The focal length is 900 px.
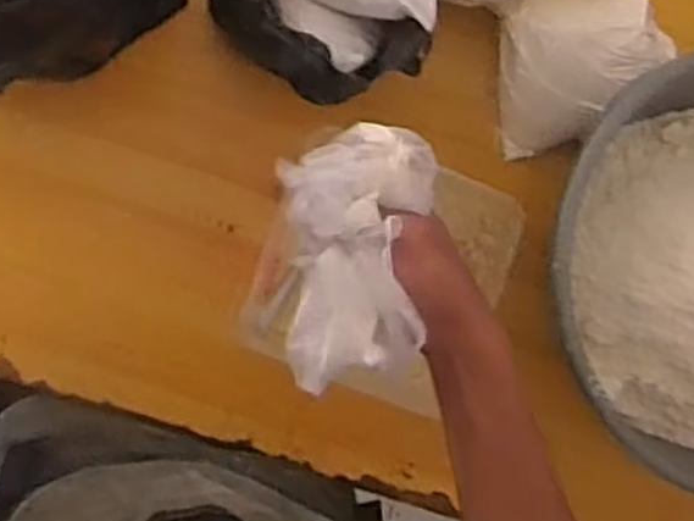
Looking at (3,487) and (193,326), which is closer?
(3,487)

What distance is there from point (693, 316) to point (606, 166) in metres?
0.162

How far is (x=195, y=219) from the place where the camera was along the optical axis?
84.6 cm

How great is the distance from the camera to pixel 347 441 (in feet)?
2.868

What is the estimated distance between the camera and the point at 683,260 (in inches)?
30.73

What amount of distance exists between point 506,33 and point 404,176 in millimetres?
362

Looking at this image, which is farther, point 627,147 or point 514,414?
point 627,147

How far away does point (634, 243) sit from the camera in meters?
0.803

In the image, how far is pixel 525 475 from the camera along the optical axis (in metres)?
0.549

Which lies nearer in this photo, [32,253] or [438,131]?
[32,253]

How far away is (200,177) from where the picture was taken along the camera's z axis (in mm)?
841

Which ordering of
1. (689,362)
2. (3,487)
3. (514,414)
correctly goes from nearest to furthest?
(514,414) → (3,487) → (689,362)

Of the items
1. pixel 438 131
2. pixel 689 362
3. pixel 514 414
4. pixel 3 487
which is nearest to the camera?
pixel 514 414

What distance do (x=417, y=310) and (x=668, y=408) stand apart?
1.265 feet

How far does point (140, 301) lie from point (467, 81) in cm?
38.2

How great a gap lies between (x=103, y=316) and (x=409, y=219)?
1.341 ft

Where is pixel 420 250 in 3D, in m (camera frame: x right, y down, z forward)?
(0.043, -0.007, 0.539)

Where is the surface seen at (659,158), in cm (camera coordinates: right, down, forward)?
(29.0, -9.7, 84.7)

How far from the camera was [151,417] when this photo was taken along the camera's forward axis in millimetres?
852

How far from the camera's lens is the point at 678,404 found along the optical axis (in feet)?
2.699

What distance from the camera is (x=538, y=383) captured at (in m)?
0.967

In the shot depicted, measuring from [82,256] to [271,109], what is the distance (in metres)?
0.224

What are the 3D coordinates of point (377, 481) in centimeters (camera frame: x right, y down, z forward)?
(2.8, 20.7, 87.6)
